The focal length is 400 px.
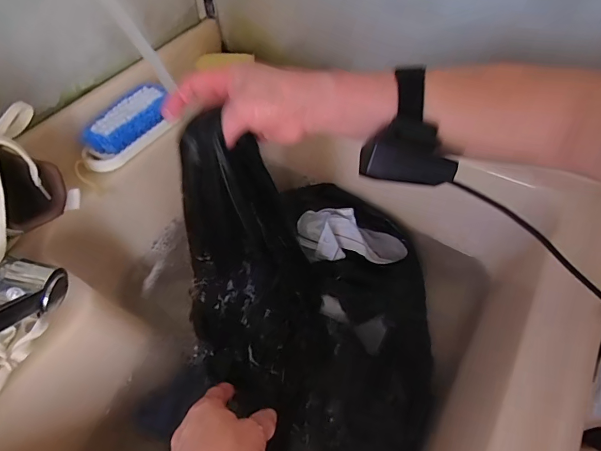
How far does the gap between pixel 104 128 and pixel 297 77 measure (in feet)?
0.962

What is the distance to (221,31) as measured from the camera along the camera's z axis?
2.171ft

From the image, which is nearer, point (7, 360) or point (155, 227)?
point (7, 360)

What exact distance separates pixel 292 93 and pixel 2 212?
0.266 m

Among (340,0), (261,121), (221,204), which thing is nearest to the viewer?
(261,121)

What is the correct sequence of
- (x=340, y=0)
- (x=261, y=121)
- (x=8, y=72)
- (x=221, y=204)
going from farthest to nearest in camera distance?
(x=340, y=0), (x=8, y=72), (x=221, y=204), (x=261, y=121)

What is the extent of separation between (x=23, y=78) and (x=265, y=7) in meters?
0.324

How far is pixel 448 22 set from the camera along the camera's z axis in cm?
46.8

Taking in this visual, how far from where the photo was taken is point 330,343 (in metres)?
0.497

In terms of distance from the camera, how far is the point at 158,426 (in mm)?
418

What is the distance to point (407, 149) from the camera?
0.989 ft

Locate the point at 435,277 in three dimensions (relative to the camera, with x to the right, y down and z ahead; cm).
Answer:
(18.5, 7.1, 55.4)

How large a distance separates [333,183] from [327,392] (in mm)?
317

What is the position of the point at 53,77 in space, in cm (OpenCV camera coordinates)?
(-28.9, -17.3, 47.4)

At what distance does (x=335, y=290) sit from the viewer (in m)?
0.528

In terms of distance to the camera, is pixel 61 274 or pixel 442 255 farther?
pixel 442 255

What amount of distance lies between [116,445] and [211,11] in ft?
2.049

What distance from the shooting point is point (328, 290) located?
527 millimetres

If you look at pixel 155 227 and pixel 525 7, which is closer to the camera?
pixel 525 7

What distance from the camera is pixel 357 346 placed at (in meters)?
0.500

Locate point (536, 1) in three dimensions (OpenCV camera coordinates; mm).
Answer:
(235, -223, 402)

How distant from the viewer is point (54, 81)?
0.477 m

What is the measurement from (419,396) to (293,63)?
0.521 meters
